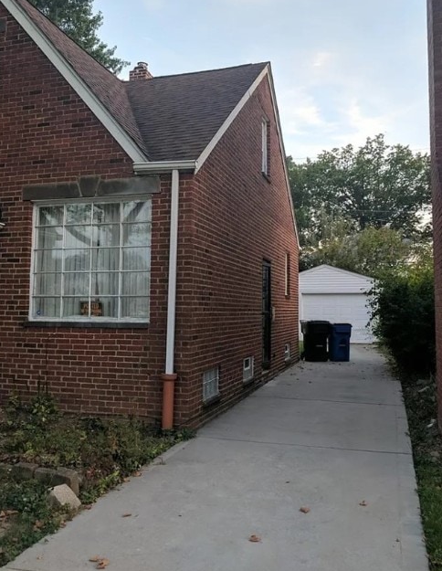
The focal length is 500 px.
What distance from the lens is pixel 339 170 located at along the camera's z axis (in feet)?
150

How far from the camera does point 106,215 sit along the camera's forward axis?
707 centimetres

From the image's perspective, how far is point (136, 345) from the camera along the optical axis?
667cm

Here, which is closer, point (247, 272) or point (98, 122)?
point (98, 122)

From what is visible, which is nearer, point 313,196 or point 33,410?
point 33,410

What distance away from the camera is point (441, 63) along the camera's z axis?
6.11 meters

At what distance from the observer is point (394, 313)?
12342 mm

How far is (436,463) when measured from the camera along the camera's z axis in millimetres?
5390

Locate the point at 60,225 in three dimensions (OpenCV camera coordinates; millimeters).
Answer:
(-2376, -894, 7299)

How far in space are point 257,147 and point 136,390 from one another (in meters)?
6.09

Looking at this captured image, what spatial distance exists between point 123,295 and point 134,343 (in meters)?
0.71

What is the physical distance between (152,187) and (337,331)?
10213 mm

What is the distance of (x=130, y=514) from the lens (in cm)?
403

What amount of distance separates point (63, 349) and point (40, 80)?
13.1 feet

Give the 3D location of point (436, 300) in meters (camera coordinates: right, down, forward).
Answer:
(3.04, 0.20, 7.13)

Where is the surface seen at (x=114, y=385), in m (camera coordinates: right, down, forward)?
(-1.44, 1.35, 6.71)

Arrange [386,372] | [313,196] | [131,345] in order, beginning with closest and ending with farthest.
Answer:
1. [131,345]
2. [386,372]
3. [313,196]

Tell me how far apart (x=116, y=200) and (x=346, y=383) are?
676 cm

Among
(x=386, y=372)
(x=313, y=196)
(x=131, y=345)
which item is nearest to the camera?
(x=131, y=345)

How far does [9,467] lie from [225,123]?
5751mm

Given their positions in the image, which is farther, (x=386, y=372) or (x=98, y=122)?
(x=386, y=372)

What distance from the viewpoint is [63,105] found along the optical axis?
7.16 metres

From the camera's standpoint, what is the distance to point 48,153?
7208mm
